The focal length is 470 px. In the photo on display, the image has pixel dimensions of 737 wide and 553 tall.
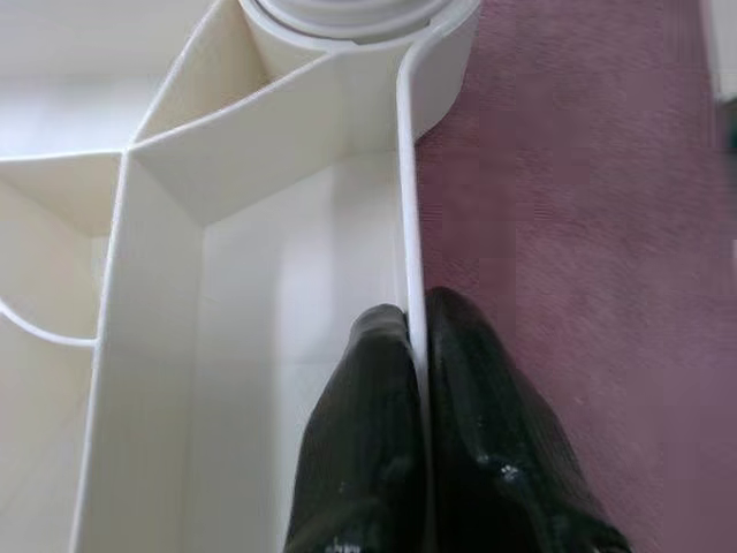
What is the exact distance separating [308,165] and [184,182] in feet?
0.132

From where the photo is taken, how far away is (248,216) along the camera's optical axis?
165 millimetres

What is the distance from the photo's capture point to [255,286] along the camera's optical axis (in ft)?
0.510

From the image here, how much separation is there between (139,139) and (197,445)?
0.300 ft

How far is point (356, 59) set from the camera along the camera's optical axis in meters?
0.126

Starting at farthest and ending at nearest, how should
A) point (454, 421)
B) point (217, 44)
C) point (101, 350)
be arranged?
point (217, 44) > point (101, 350) > point (454, 421)

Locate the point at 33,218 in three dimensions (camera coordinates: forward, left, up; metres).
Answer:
(0.172, 0.124, 0.021)

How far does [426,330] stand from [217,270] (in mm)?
103

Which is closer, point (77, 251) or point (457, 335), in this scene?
point (457, 335)

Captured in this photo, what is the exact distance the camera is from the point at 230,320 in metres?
0.153

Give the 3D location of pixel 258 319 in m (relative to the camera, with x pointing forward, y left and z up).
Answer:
(0.151, 0.037, -0.014)

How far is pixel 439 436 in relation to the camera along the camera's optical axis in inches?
2.59

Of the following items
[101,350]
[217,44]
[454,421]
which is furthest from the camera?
[217,44]

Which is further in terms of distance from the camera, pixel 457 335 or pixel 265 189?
pixel 265 189

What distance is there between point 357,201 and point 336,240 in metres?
0.016

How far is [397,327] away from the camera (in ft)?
0.249

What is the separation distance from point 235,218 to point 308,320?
47 millimetres

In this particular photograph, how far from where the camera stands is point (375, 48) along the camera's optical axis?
124 millimetres

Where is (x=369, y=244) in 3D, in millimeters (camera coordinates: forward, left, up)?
(154, 1, 10)

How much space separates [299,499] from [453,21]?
0.383 feet

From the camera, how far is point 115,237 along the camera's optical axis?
0.407 ft

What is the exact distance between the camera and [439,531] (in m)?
0.067
